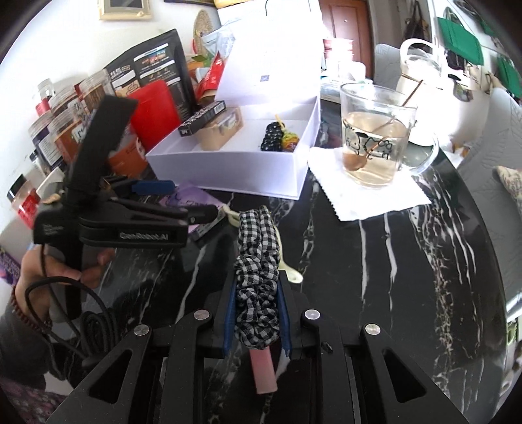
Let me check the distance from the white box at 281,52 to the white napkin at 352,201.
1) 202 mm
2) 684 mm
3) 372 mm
3
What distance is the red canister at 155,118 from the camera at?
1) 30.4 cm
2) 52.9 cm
1
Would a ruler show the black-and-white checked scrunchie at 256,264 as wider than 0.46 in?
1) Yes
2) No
1
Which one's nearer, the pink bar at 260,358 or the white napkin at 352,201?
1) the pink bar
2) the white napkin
1
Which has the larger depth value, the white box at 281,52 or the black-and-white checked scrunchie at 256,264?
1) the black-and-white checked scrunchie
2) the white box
2
